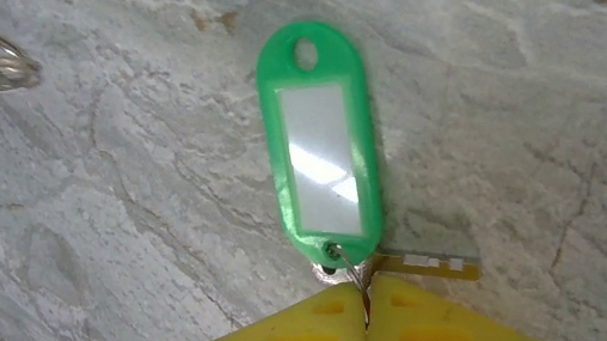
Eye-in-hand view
**Work out how far left or right the green plastic-tagged key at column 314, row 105 is from the claw. [cm] Round it.**
1 cm to the left.

**Give the vertical distance between the gripper's pointing direction and the green plastic-tagged key in the hand-mounted camera view. [cm] Round it.**
4 cm up.

